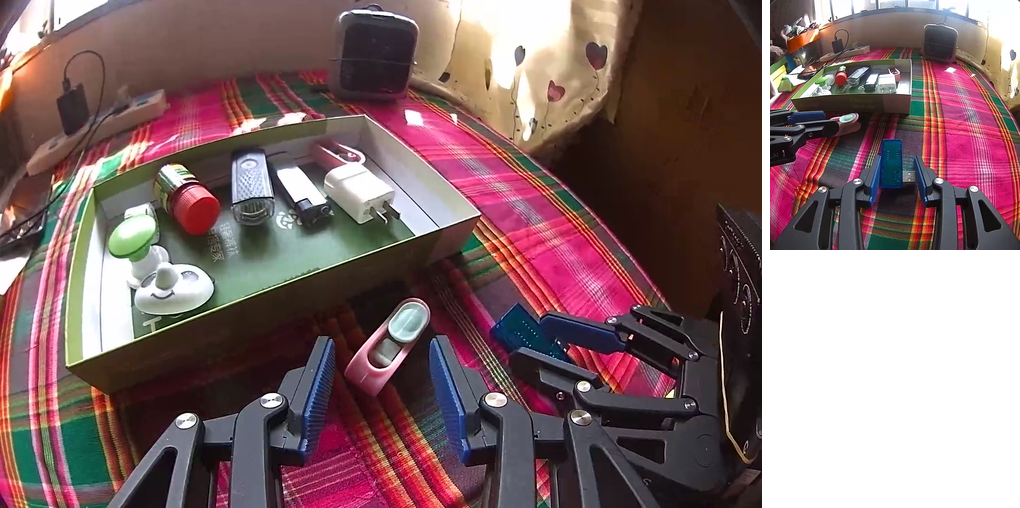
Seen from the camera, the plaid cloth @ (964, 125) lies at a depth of 15.8 cm.
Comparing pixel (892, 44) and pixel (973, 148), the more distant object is pixel (892, 44).
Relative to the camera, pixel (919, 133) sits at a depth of 15.3 cm.
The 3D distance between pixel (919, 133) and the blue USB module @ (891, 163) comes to 6.0 cm.
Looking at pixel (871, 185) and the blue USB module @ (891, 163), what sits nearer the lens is pixel (871, 185).
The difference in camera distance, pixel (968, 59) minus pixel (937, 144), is 21.8 cm.
